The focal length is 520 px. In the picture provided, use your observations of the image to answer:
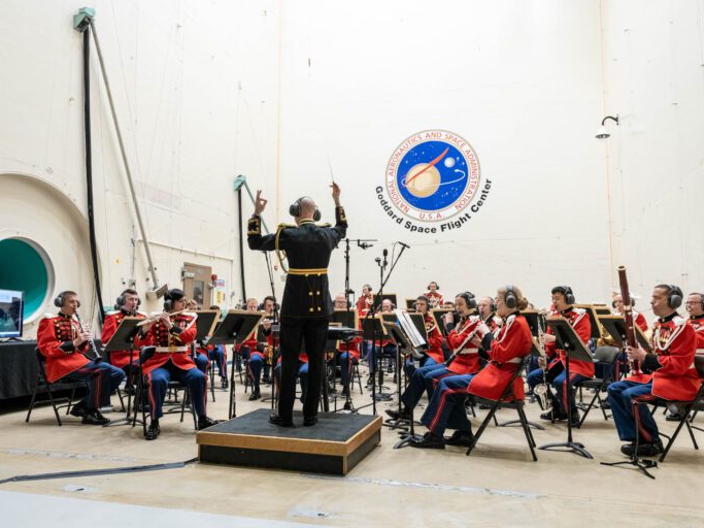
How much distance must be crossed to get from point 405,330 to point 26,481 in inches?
120

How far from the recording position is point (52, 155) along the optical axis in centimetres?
717

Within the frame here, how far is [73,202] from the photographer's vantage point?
749cm

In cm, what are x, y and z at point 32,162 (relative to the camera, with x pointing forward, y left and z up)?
(687, 421, 134)

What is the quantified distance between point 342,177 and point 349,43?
3550 millimetres

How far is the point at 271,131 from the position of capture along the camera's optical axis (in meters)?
13.6

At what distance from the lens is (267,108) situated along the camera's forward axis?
44.0ft

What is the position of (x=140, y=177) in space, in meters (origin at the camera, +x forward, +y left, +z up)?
(8.85, 3.59, 1.46)

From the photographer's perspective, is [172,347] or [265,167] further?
[265,167]

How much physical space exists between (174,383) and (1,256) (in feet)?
11.7

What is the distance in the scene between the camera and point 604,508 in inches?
120

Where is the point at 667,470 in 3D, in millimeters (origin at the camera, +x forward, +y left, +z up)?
(3914, -2357, -1545)

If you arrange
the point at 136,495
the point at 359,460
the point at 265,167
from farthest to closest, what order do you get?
the point at 265,167 > the point at 359,460 > the point at 136,495

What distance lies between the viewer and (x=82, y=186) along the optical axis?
770 centimetres

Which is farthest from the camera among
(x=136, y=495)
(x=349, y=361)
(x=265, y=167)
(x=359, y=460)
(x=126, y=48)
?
(x=265, y=167)

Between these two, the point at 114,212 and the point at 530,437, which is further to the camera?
the point at 114,212

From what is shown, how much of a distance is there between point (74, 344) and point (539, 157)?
10.5m

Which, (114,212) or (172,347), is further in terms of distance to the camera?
(114,212)

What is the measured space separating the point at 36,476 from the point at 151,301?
18.4ft

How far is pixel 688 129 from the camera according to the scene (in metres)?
7.23

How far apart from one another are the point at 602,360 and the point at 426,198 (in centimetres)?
751

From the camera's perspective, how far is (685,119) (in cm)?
728

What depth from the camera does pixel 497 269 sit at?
40.4ft
